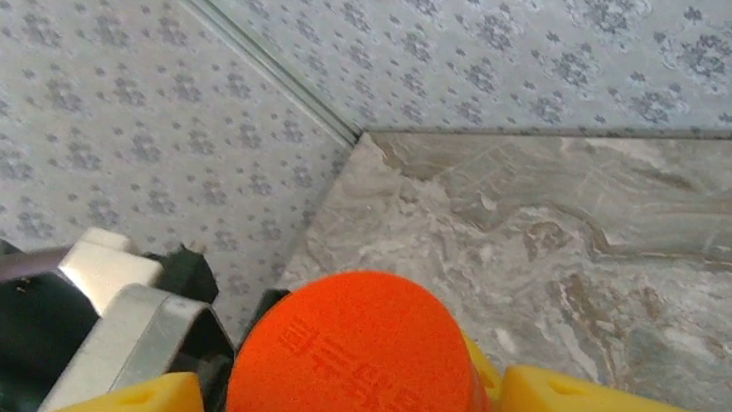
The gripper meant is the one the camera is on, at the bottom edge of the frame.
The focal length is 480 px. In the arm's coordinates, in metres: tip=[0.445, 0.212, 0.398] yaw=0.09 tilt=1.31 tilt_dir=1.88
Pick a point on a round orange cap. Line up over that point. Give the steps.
Round orange cap: pixel (356, 395)
Where the gripper would land: (351, 392)
Error right in the picture ≈ 0.004 m
Error up in the picture ≈ -0.003 m
Picture right, in the arm's axes = (cos(yaw), sin(yaw)) = (cos(0.09), sin(0.09)) = (0.996, 0.090)
Picture up, in the arm's axes = (-sin(yaw), cos(yaw)) = (-0.090, 0.996)
Move = error right · picture right + error up · picture up = 0.004 · (0.996, 0.090) + (-0.003) · (-0.090, 0.996) = (0.004, -0.003) m
New position = tip + move = (0.445, 0.212) + (0.004, -0.003) = (0.449, 0.209) m
Distance to move = √(0.004² + (-0.003)²) = 0.005 m
Lined up already (within 0.02 m)? 0.005 < 0.02, so yes
